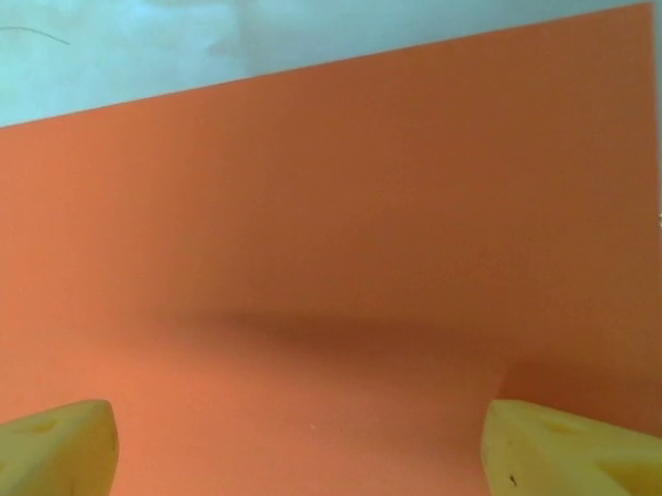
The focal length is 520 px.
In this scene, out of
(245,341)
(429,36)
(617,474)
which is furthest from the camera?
(245,341)

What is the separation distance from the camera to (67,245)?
12.6 centimetres

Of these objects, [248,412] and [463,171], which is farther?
[248,412]

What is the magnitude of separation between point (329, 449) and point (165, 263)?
55mm

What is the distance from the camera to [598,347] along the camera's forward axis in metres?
0.094

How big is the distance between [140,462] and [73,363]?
31 mm

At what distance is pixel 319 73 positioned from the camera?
101mm

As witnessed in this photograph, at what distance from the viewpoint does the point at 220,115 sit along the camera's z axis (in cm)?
10.8

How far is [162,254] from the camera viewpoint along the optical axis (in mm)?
118

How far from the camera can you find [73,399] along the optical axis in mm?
133

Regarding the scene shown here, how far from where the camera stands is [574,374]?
0.096 metres

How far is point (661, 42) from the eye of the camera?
8.4 cm

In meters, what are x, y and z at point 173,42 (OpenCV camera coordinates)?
(-0.035, -0.045, 0.109)

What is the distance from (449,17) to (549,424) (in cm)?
7.0

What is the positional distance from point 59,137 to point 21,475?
86 mm

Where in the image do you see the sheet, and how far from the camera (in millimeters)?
[273,171], 106 millimeters

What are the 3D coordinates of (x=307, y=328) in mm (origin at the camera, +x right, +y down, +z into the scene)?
(-5, 17, 110)

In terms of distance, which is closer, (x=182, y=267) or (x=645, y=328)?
(x=645, y=328)
